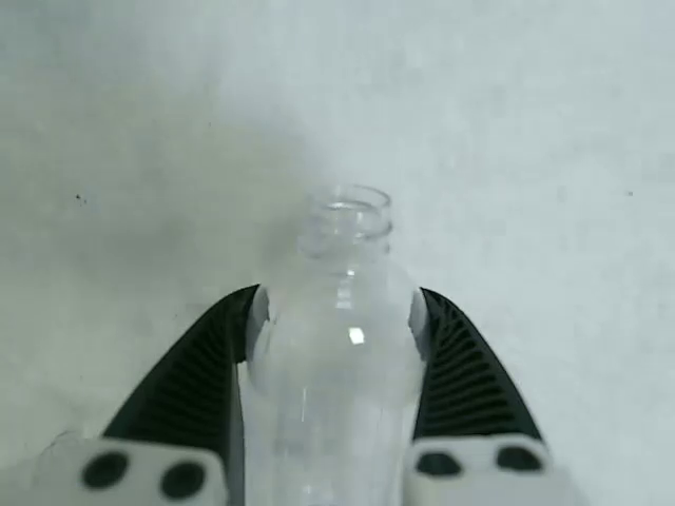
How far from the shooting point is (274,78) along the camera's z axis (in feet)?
0.384

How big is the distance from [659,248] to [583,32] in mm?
62

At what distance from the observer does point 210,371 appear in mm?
100

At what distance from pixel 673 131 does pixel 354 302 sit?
0.091 metres

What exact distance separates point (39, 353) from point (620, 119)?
179mm

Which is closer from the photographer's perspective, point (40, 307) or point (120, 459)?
point (120, 459)

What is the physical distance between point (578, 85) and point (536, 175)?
23mm

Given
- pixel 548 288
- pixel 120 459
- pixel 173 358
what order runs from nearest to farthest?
1. pixel 120 459
2. pixel 173 358
3. pixel 548 288

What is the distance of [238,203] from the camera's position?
5.11 inches

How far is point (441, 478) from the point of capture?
0.074 metres

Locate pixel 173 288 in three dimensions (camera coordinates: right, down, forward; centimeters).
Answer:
(-4.6, 1.2, 14.1)

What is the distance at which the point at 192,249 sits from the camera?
136 millimetres

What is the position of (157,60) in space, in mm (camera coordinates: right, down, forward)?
(-42, -45, 116)

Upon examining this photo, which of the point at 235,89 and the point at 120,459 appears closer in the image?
the point at 120,459

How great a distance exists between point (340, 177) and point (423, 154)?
0.022 meters

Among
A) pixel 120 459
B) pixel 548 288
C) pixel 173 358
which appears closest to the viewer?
pixel 120 459

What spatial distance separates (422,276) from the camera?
135mm

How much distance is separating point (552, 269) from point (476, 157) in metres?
0.040

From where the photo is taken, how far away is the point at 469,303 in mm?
139

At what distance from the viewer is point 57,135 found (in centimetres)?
12.4

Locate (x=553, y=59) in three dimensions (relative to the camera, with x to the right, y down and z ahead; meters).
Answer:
(0.053, -0.044, 0.115)

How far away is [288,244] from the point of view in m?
0.133
